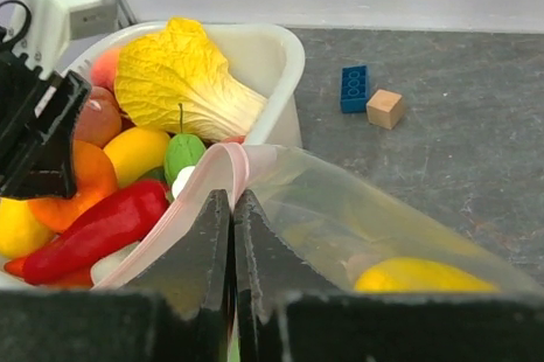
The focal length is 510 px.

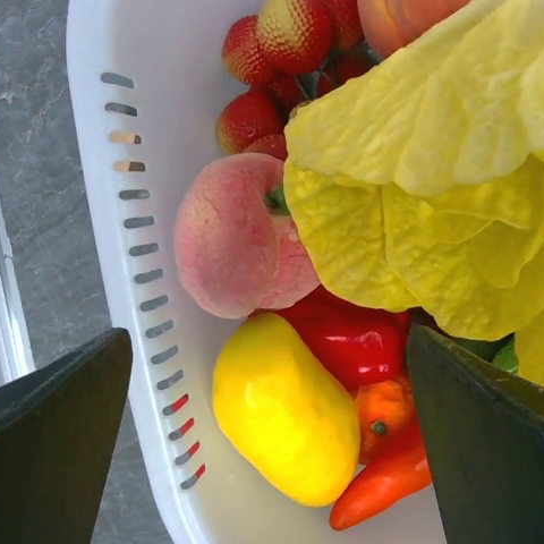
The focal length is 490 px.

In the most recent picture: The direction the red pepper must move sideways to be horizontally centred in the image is left.
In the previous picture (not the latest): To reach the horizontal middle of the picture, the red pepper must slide right.
